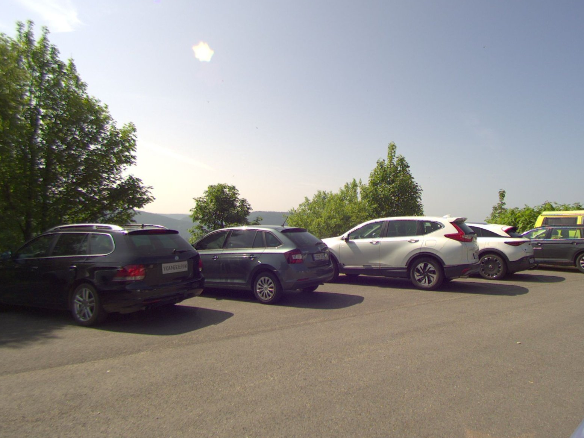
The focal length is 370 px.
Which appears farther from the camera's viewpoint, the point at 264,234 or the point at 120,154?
the point at 120,154

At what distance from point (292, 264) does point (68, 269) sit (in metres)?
3.55

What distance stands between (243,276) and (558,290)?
6.85 m

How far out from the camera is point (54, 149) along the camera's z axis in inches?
531

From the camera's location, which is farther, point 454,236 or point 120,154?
point 120,154

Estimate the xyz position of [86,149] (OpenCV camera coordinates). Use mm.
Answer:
(-7491, -2448, 14070)

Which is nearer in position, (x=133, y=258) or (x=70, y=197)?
(x=133, y=258)

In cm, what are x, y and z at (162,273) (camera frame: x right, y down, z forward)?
(-192, 78, 566)

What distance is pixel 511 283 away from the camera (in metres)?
8.84

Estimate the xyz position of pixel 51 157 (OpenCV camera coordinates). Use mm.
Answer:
(-8273, -2049, 13323)

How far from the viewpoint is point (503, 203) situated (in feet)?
76.0

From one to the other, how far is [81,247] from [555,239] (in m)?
12.9

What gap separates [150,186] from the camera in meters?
16.3

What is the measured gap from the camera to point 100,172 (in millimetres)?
14698

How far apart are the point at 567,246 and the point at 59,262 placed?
43.3 ft

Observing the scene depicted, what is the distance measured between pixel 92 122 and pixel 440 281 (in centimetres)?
1345

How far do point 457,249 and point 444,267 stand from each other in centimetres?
56

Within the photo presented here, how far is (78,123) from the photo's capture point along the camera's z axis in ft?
45.3

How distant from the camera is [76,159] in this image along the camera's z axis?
46.8 feet

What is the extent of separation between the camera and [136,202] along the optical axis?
14810 mm

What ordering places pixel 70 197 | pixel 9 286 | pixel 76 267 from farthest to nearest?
1. pixel 70 197
2. pixel 9 286
3. pixel 76 267

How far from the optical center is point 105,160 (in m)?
15.8

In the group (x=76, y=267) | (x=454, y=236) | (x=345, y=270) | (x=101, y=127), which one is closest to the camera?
(x=76, y=267)
